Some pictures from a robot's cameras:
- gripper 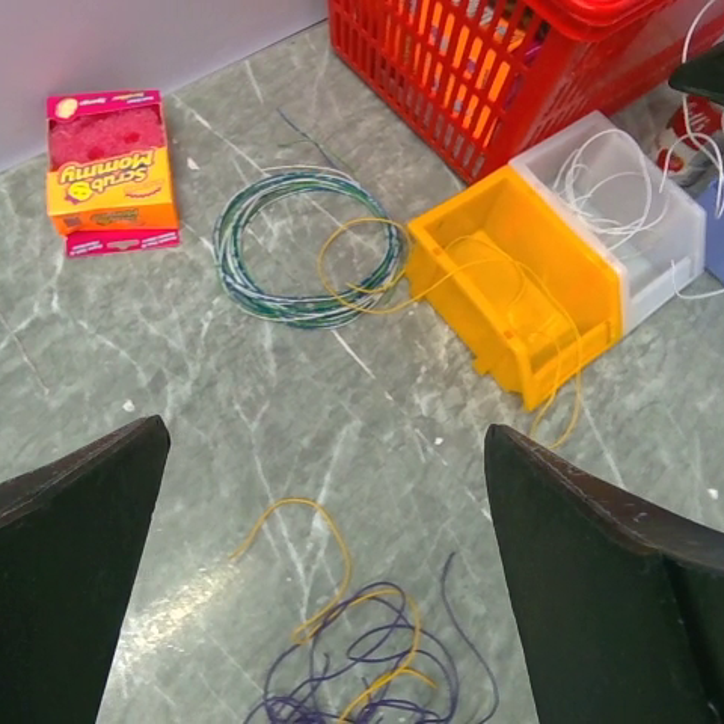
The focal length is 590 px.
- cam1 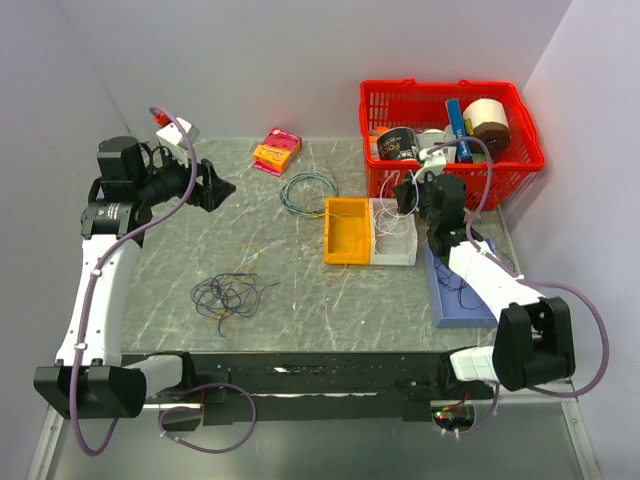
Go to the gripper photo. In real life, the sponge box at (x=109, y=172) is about 15.2 centimetres long.
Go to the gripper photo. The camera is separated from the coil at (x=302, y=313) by 52.7 centimetres.
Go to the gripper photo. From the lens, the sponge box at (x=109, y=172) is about 51.9 centimetres away.
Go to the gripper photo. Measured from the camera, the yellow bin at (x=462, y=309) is 50.0 centimetres away.
